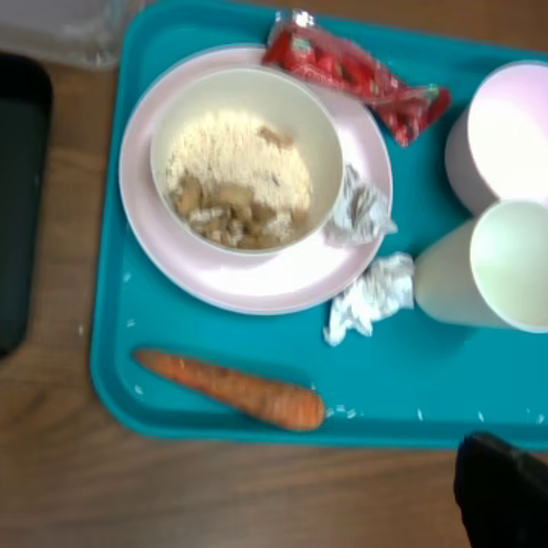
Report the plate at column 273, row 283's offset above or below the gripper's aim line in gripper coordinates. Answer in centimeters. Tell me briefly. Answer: You'd move 7.9 cm down.
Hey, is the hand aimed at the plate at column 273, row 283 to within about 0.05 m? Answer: no
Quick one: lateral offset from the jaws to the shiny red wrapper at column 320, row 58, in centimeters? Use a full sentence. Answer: Taken left-right from the claw, the shiny red wrapper at column 320, row 58 is located 6.1 cm right.
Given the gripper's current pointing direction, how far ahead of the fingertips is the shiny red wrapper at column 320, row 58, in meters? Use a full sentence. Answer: The shiny red wrapper at column 320, row 58 lies ahead of the gripper tips, along the gripper axis, by 0.267 m.
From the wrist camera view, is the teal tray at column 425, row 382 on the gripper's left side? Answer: no
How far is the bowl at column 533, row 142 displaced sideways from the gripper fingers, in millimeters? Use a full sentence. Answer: Compared with the fingertips, the bowl at column 533, row 142 sits off to the side by 241 mm right.
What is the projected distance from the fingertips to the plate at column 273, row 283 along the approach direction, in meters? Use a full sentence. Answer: Ignoring sideways offset, the plate at column 273, row 283 is ahead of the fingertips along the tool axis by 0.225 m.
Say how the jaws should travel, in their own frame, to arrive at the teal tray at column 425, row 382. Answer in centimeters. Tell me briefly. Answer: Move 14.2 cm right, 14.8 cm down and 20.7 cm forward.
